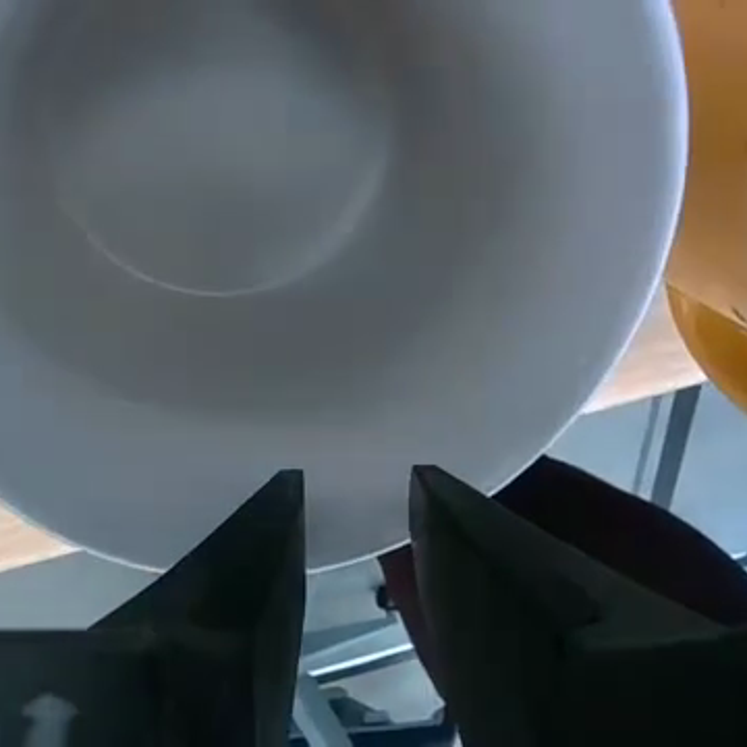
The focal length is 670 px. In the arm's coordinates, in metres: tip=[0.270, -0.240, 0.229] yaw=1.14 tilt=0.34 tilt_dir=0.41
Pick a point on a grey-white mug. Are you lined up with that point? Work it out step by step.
Grey-white mug: at (247, 250)
Where the gripper would land: (314, 415)
Gap right in the image ≈ -0.002 m
Gap up in the image ≈ 0.017 m
Image right, in the arm's axes = (cos(yaw), sin(yaw)) = (cos(1.14), sin(1.14)) = (0.418, 0.909)
Image up, in the arm's axes = (-sin(yaw), cos(yaw)) = (-0.909, 0.418)
Move = gap right * image right + gap up * image up = -0.002 * (0.418, 0.909) + 0.017 * (-0.909, 0.418) = (-0.016, 0.005) m
Target = tip + move = (0.270, -0.240) + (-0.016, 0.005) = (0.254, -0.235) m
Distance to move = sqrt((-0.016)^2 + 0.005^2) = 0.017 m
Lined up (within 0.02 m)? 0.017 < 0.02, so yes
